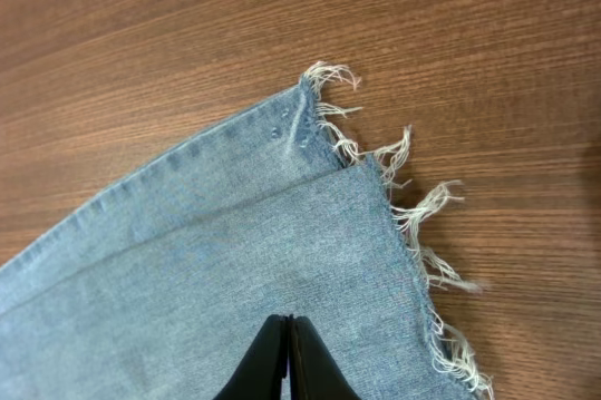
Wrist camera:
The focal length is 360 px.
on the wrist cam picture how far up or down is the frayed hem at x=451, y=349 from where the fingers aim

Down by 5.5 cm

how far is the denim at x=242, y=233 away from the gripper tips

11.3 cm

Sideways move to line up with the frayed hem at x=451, y=349, please.

Right by 7.2 cm

